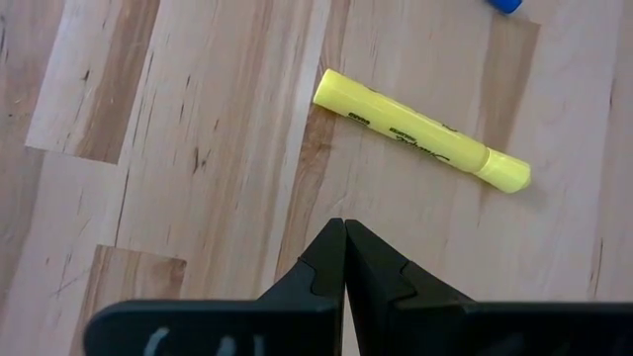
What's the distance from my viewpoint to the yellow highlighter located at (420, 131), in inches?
about 6.2 in
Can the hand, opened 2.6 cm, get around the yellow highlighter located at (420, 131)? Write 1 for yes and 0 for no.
1
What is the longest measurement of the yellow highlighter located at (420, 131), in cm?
about 11.8 cm
